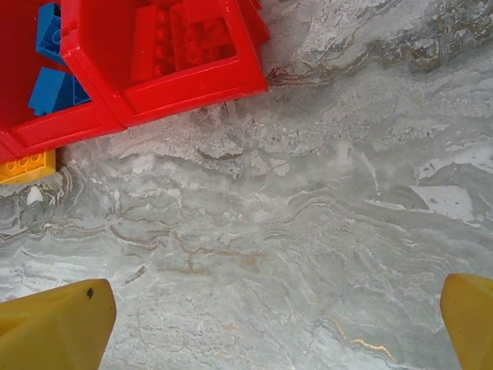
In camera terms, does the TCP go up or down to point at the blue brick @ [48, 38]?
up

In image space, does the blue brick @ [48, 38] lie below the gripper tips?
no

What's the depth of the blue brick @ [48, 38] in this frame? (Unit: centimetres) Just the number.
29.2

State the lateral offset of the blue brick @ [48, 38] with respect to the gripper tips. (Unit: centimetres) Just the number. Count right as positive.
-20.0

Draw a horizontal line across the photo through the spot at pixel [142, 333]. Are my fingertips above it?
yes

